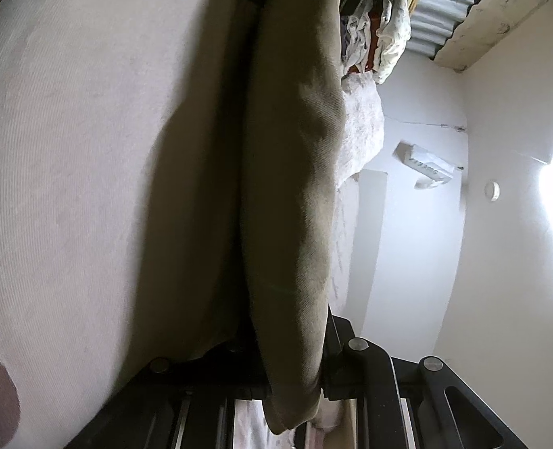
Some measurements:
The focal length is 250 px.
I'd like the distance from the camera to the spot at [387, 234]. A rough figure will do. around 131cm
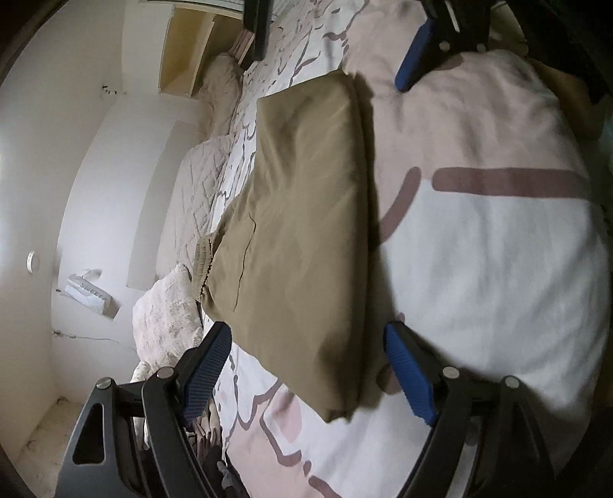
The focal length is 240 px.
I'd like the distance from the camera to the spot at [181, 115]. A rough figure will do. around 125cm
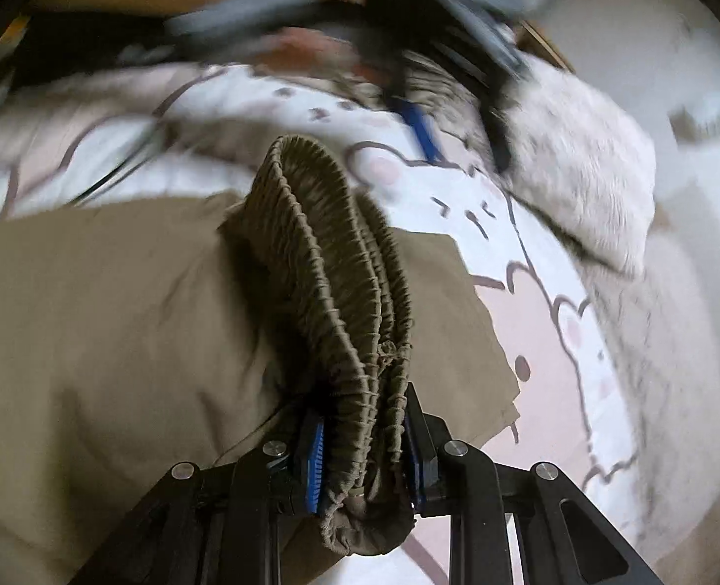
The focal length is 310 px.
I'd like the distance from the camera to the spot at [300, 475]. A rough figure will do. around 7cm
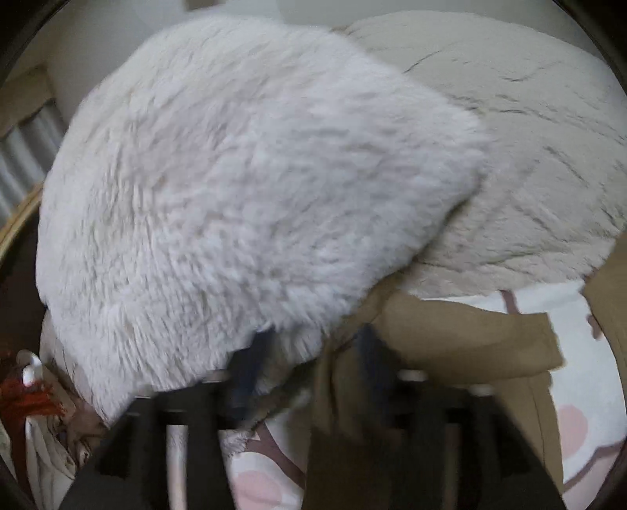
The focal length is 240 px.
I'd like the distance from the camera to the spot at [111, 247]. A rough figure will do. around 9cm
